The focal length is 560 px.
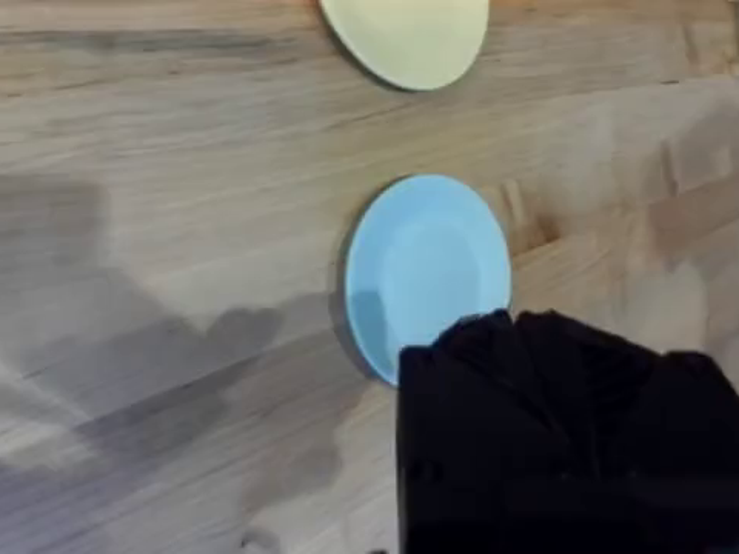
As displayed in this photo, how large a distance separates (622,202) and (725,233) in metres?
0.179

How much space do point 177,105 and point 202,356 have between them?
0.335 feet

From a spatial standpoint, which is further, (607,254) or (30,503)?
(607,254)

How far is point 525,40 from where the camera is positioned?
13.78 inches

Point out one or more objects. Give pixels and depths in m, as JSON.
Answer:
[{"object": "light blue plate", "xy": [421, 270], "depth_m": 0.297}, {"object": "cream-white plate", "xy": [408, 37], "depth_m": 0.290}]

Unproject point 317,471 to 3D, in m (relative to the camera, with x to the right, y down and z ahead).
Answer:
(-0.024, 0.092, 0.266)

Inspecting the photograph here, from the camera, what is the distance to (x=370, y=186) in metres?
0.282

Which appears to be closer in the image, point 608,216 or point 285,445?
point 285,445

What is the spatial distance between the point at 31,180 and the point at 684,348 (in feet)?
1.584

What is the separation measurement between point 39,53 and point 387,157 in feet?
0.504

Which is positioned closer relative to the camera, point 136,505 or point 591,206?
point 136,505

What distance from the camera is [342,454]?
0.274m

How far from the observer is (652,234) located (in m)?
0.440

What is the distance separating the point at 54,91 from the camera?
20.3 centimetres

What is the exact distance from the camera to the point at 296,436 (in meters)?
0.259

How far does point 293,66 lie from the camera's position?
10.14 inches

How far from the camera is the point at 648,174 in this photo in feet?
1.431

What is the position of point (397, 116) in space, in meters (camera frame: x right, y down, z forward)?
(0.015, -0.084, 0.292)
